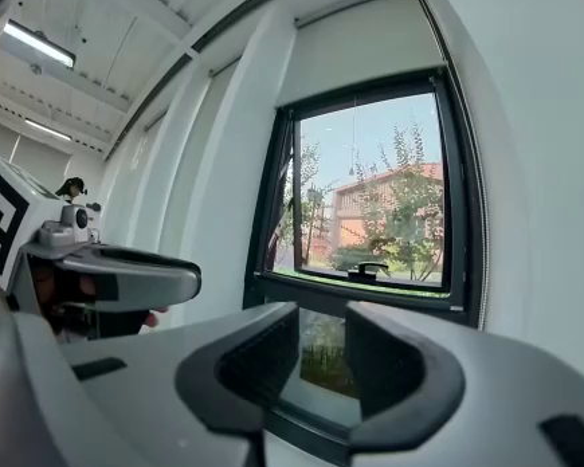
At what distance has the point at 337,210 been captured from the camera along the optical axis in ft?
2.777

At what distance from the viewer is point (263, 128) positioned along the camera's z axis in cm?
79.3

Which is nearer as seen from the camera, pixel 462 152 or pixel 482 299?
pixel 482 299

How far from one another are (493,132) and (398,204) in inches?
17.89

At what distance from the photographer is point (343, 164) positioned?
81.6 cm

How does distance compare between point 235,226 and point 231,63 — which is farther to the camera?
point 231,63

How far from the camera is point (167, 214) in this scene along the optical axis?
1.311 metres

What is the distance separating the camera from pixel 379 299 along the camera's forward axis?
1.714 ft

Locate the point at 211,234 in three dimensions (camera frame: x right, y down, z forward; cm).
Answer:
(-26.2, 0.6, 65.3)

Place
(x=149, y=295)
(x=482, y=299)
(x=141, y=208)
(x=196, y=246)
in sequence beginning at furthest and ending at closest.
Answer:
1. (x=141, y=208)
2. (x=196, y=246)
3. (x=482, y=299)
4. (x=149, y=295)

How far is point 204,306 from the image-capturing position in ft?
2.125

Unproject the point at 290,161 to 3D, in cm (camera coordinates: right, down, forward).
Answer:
(-1.1, -33.9, 92.4)

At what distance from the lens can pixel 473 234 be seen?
376 millimetres

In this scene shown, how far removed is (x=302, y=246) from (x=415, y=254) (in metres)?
0.497

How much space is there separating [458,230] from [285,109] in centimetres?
84.9

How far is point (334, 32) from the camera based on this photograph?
0.692 meters

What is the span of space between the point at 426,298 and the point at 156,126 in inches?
125.26

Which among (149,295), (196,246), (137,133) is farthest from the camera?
(137,133)

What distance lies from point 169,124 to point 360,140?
1352 millimetres

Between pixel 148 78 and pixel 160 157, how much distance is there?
1.563m

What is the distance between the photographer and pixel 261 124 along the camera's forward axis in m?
0.776

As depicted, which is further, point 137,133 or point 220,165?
point 137,133

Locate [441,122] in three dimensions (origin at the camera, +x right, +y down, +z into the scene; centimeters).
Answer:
(50.2, -36.8, 51.0)
